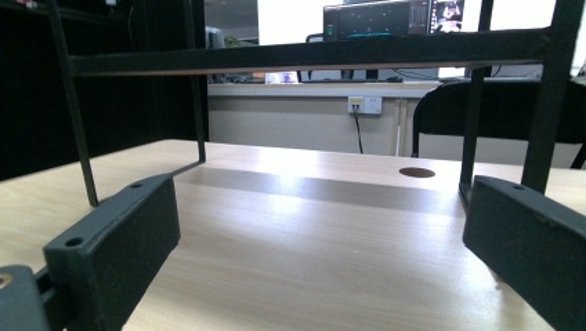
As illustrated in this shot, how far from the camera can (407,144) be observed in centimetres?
159.2

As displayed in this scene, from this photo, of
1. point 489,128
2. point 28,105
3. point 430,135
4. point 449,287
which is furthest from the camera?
point 430,135

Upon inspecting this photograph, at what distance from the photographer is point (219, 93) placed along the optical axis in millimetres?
1892

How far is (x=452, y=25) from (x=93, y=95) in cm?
185.9

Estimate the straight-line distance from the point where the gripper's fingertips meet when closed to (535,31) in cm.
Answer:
15.7

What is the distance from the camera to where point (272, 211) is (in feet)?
1.282

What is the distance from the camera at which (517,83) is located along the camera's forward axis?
0.779 meters

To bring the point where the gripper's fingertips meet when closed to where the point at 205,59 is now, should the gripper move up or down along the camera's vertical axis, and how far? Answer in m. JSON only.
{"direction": "up", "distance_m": 0.095}

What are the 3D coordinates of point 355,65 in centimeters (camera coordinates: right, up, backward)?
(4.4, 7.0, -21.0)

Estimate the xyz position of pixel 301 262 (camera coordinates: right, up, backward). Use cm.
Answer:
(0.9, -9.2, -28.3)

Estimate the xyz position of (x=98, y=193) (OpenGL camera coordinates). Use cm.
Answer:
(-27.6, -4.1, -42.5)

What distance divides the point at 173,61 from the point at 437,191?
40.2 cm

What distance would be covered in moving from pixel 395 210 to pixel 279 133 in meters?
1.487

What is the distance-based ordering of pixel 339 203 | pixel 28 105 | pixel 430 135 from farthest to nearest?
pixel 430 135, pixel 28 105, pixel 339 203

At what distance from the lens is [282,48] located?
0.725ft

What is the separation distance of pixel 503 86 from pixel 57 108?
5.248ft

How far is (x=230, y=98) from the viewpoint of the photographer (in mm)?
1891

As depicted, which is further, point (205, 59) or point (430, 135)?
point (430, 135)

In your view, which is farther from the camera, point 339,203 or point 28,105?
point 28,105

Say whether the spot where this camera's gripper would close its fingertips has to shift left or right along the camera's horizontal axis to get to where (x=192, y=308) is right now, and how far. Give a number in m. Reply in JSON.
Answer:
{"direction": "left", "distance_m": 0.086}

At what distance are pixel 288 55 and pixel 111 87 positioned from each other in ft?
4.970

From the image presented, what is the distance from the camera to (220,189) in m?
0.465

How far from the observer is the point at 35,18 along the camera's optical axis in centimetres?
112.7

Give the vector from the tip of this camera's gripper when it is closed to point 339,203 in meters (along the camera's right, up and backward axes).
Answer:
(0.055, -0.047, -0.305)

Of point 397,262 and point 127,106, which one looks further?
point 127,106

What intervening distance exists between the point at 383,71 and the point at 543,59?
1.937 metres

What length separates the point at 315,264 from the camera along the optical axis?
0.926 ft
